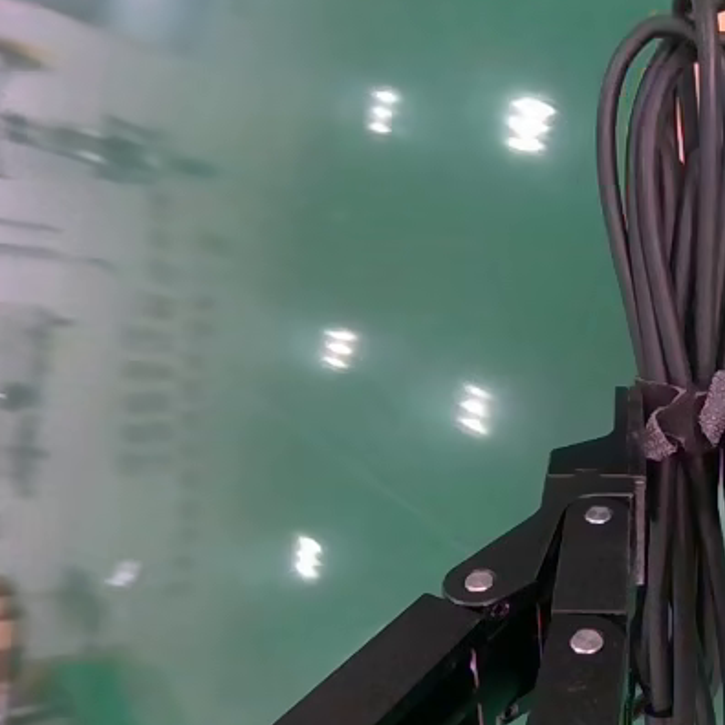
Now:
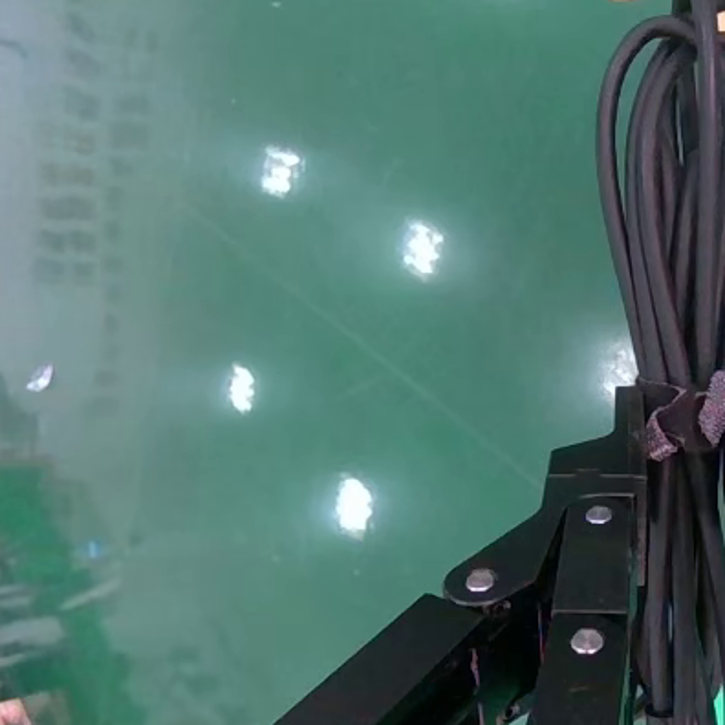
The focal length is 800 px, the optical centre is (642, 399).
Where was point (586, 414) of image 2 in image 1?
hidden
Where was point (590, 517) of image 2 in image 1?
on the gripper
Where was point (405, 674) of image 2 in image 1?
on the gripper
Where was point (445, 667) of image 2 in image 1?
on the gripper
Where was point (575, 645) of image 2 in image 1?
on the gripper
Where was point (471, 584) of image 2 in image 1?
on the gripper
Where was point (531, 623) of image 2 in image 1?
on the gripper
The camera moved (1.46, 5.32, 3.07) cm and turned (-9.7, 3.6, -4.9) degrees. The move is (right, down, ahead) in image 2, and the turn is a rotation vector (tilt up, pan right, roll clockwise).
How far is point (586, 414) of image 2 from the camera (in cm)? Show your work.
In image 1: hidden, so can't triangulate
Depth by eye ≈ 51.2 cm
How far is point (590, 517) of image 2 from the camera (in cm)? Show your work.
In image 1: it moves with the camera, so can't triangulate
Depth by eye ≈ 12.2 cm
